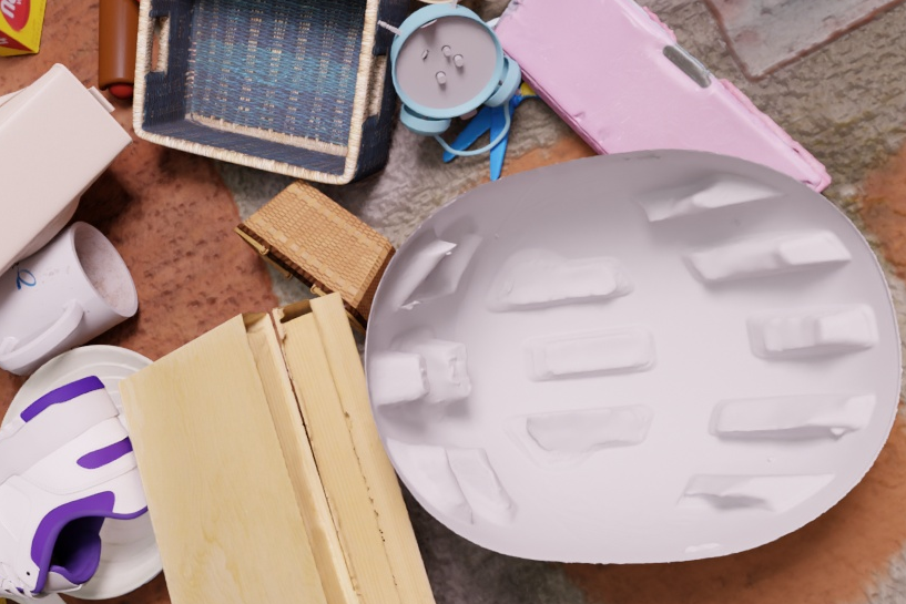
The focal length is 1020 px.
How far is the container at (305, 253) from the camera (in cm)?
73.1
